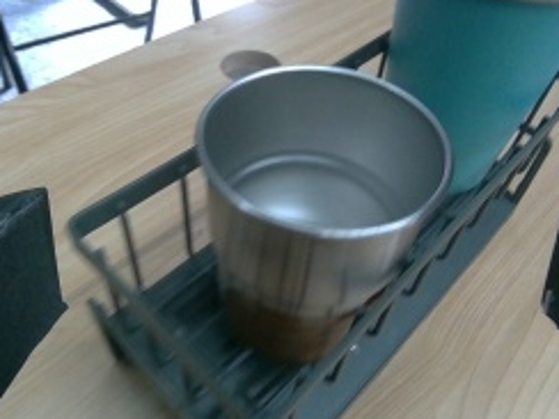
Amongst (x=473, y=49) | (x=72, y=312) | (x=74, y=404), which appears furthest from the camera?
(x=72, y=312)

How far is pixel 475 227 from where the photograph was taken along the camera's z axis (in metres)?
0.29

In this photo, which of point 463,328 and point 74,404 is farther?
point 463,328

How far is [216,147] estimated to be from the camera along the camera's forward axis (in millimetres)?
173

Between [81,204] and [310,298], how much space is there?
0.19 m

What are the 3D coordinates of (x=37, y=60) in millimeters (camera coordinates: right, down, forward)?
(-695, -428, 1377)

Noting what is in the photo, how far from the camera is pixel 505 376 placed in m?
0.25

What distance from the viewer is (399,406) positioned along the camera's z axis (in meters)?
0.23

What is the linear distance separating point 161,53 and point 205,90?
64mm

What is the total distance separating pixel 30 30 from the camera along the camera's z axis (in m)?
1.48

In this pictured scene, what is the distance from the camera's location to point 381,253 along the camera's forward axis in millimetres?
139

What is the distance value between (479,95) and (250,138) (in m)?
0.10

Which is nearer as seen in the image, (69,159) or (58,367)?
(58,367)

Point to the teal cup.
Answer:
[491,30]

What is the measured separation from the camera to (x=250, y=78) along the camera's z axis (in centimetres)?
17.4

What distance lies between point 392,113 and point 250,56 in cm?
26.3

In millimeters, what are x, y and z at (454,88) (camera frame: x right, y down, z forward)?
(71, -49, 204)

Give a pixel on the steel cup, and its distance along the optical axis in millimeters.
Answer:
(319, 214), 199 millimeters

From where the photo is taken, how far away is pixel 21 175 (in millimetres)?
308
